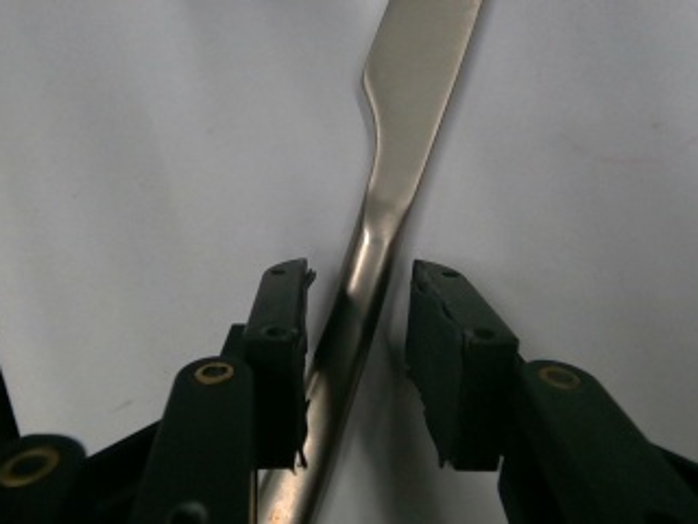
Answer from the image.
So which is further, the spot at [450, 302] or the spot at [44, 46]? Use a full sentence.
In this photo, of the spot at [450, 302] and the spot at [44, 46], the more distant one is the spot at [44, 46].
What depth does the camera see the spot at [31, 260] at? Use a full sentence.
The estimated depth of the spot at [31, 260] from the camera is 0.118 m.
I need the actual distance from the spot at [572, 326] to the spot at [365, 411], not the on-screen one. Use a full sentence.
The direct distance between the spot at [572, 326] and the spot at [365, 411] works out to 0.050 m.
